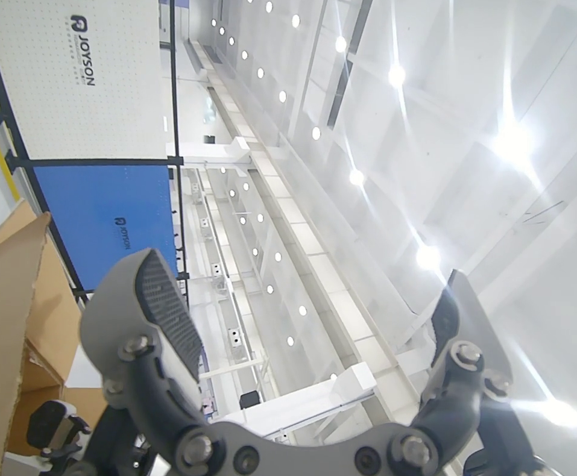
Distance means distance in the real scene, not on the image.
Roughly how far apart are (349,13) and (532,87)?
3.61 m

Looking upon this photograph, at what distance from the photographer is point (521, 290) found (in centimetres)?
350.8

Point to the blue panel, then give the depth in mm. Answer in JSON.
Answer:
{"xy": [107, 216], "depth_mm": 2579}

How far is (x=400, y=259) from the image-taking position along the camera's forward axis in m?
5.25

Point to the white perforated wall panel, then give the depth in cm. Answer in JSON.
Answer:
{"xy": [95, 59], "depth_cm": 188.2}

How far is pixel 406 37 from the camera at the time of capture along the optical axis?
4.56 meters

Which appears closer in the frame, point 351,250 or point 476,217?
point 476,217

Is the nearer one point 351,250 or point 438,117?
point 438,117

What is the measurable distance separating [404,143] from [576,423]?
4.67m

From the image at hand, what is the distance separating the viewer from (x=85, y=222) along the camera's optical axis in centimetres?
254.6

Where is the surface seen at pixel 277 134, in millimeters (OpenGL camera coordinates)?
(-307, 2868, -8207)

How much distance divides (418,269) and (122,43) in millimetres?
4891

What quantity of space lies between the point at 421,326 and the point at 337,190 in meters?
3.42

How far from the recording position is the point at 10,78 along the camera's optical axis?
1.78 meters

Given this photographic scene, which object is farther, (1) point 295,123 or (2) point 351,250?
(1) point 295,123

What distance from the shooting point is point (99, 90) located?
2.00 meters

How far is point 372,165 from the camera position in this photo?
5.67 m

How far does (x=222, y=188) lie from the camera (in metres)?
9.15

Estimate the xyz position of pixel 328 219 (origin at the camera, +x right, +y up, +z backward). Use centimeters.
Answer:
(93.0, 43.0, -657.4)
